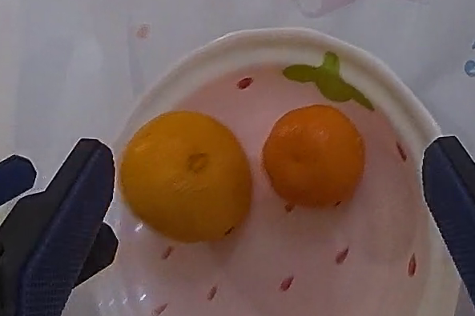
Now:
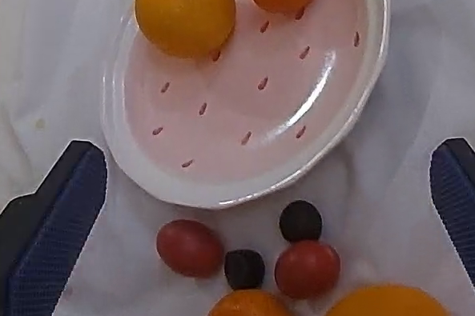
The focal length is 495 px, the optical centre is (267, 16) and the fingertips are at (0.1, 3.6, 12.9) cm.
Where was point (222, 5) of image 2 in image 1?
[232, 189]
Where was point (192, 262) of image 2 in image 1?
out of view
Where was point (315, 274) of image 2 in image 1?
out of view
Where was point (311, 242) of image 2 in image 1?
out of view
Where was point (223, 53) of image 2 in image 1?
[238, 228]
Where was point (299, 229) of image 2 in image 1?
out of view
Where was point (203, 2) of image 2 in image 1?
[205, 187]
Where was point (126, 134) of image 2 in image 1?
[121, 305]
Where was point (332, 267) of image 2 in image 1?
out of view
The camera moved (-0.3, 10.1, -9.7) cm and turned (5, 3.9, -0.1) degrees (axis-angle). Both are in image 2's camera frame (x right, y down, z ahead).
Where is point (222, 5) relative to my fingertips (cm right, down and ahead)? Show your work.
Match in image 1: (232, 189)
Lens distortion: small
Corrected for the turn = (232, 189) rotated by (-5, -3.9, 0.1) degrees = (196, 241)
Parallax in y = 241 - 5 = 236 px
Pixels from centre = 241 - 16 = 225 px
Depth = (focal length * move down - pixels from centre * move ahead) / parallax = (495 * 10.1 - 225 * (-9.7)) / 236 = (4999.5 - (-2182.5)) / 236 = 7182 / 236 = 30.4 cm
Right of the camera = (x - centre x) * depth / focal length = (222 - 267) * 30.4 / 495 = -2.8 cm
Down from the camera = (y - centre y) * depth / focal length = (5 - 16) * 30.4 / 495 = -0.7 cm
Offset = (right, down, depth) - fingertips = (-2.8, -0.7, 30.4) - (0.1, 3.6, 12.9) = (-2.9, -4.3, 17.5) cm
Between the fingers? no
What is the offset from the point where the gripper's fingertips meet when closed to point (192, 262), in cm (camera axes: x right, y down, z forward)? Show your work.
Match in image 1: out of view, so can't triangulate
Depth by eye: about 23.8 cm
Right of the camera: about -4.0 cm
Down from the camera: about 13.2 cm
Offset = (right, down, depth) - fingertips = (-4.0, 13.2, 23.8) - (0.1, 3.6, 12.9) = (-4.1, 9.6, 10.9) cm
Between the fingers? no
